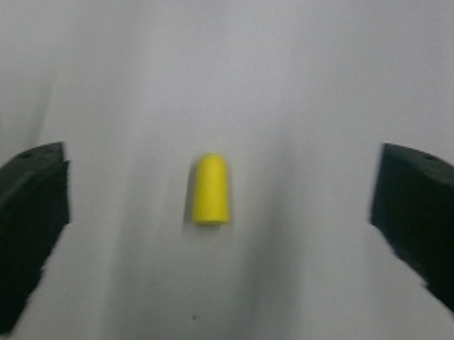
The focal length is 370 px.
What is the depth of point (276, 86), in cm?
14.6
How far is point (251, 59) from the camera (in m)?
0.149
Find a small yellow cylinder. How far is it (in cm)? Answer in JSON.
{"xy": [212, 189], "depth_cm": 12.3}
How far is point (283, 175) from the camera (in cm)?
13.6
